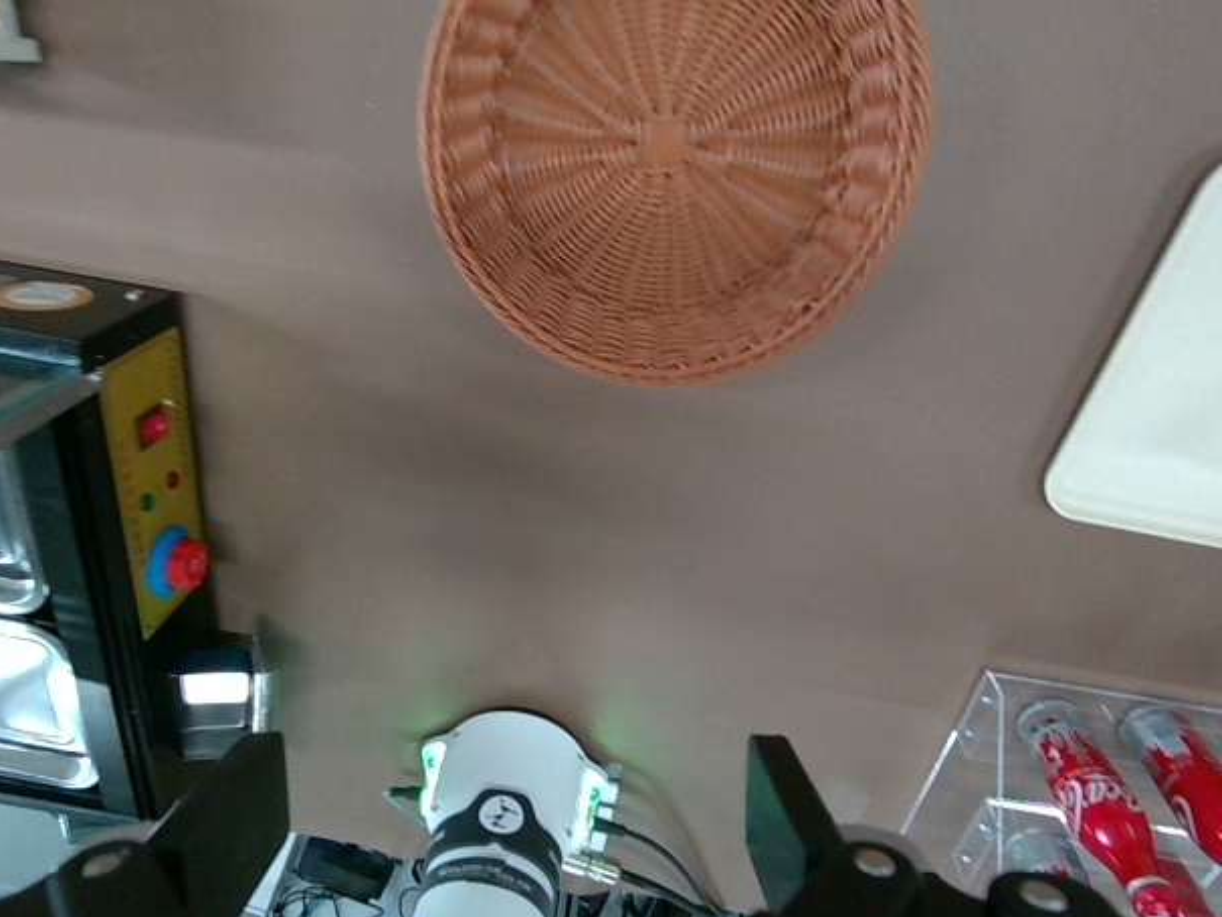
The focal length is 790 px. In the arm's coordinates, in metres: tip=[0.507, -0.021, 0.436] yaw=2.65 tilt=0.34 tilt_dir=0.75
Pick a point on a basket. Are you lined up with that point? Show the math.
Basket: at (671, 182)
Spot straight below the gripper: (628, 282)
Gap right in the image ≈ 0.026 m
Gap up in the image ≈ 0.065 m
Image right, in the arm's axes = (cos(yaw), sin(yaw)) = (cos(2.65), sin(2.65)) = (-0.882, 0.472)
Image up, in the arm's axes = (-sin(yaw), cos(yaw)) = (-0.472, -0.882)
Move = gap right × image right + gap up × image up = 0.026 × (-0.882, 0.472) + 0.065 × (-0.472, -0.882) = (-0.054, -0.045) m
Goal = tip + move = (0.507, -0.021) + (-0.054, -0.045) = (0.453, -0.066) m
Length of the move = √((-0.054)² + (-0.045)²) = 0.070 m
Lined up (within 0.02 m)? 0.070 ≥ 0.02, so no
